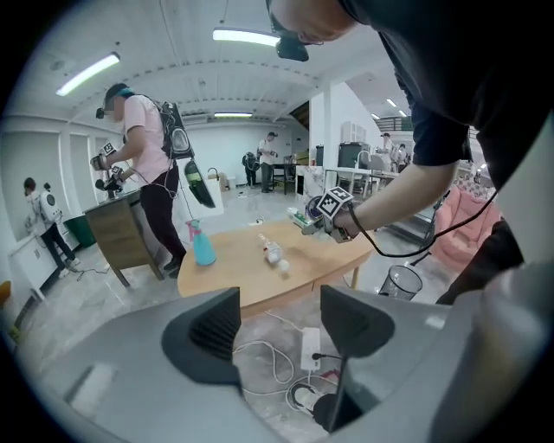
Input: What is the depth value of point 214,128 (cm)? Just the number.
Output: 390.0
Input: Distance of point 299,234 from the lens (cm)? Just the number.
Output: 69.8
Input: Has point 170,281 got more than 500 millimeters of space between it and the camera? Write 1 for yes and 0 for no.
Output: 1
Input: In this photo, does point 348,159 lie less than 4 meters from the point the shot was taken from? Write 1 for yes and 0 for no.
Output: 1
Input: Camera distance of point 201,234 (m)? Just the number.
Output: 0.457
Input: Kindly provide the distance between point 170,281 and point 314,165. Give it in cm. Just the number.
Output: 317.1
